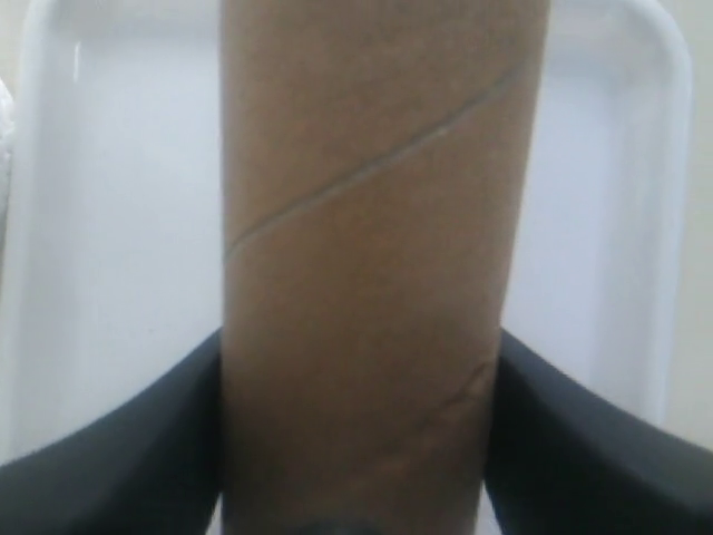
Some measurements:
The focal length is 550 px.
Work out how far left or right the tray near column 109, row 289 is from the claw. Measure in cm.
7.7 centimetres left
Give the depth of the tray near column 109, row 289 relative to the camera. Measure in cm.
17.0 centimetres
